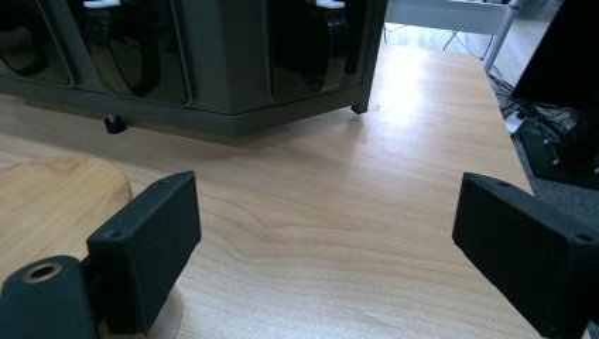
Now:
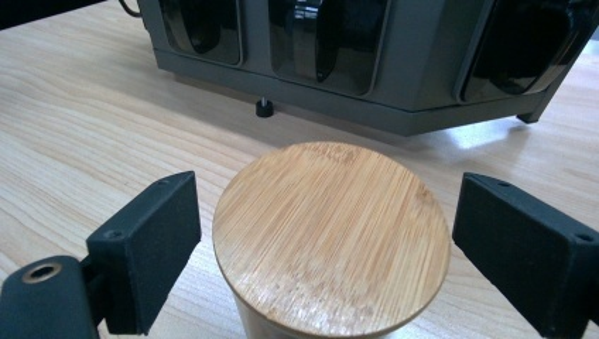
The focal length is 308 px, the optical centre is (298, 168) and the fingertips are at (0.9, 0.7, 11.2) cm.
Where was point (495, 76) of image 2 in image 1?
[305, 74]
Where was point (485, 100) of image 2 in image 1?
[302, 98]
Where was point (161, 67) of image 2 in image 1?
[3, 92]
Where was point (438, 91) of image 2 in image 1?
[252, 93]
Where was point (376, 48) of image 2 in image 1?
[181, 60]
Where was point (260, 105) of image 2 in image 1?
[109, 122]
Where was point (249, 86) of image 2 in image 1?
[91, 105]
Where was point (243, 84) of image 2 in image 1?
[85, 103]
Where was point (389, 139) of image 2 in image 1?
[230, 141]
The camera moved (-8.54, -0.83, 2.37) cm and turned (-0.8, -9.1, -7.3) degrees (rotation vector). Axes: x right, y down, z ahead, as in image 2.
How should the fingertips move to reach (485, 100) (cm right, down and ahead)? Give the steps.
Same point in image 1: (302, 98)
Lens distortion: small
Corrected for the turn = (302, 98) rotated by (0.8, 9.1, 7.3) degrees = (361, 96)
Parallax in x = 361 − 485 = -124 px
Pixels from centre = 361 − 298 = 63 px
Depth = (focal length × move right − pixels from centre × move ahead) / parallax = (308 × (-8.54) − 63 × 2.37) / (-124) = (-2630.32 − 149.31) / (-124) = -2779.63 / (-124) = 22.4 cm
Right of the camera = (x − centre x) × depth / focal length = (485 − 298) × 22.4 / 308 = 13.6 cm
Down from the camera = (y − centre y) × depth / focal length = (100 − 168) × 22.4 / 308 = -4.9 cm
From the fingertips = (right, down, depth) − fingertips = (13.6, -4.9, 22.4) − (0.9, 0.7, 11.2) = (12.7, -5.6, 11.2) cm
Between the fingers? no
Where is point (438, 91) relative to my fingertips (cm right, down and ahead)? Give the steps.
Same point in image 1: (252, 93)
Lens distortion: small
Corrected for the turn = (252, 93) rotated by (0.8, 9.1, 7.3) degrees = (311, 87)
Parallax in x = 311 − 438 = -127 px
Pixels from centre = 311 − 298 = 13 px
Depth = (focal length × move right − pixels from centre × move ahead) / parallax = (308 × (-8.54) − 13 × 2.37) / (-127) = (-2630.32 − 30.81) / (-127) = -2661.13 / (-127) = 21.0 cm
Right of the camera = (x − centre x) × depth / focal length = (438 − 298) × 21.0 / 308 = 9.5 cm
Down from the camera = (y − centre y) × depth / focal length = (91 − 168) × 21.0 / 308 = -5.2 cm
From the fingertips = (right, down, depth) − fingertips = (9.5, -5.2, 21.0) − (0.9, 0.7, 11.2) = (8.6, -5.9, 9.8) cm
Between the fingers? no
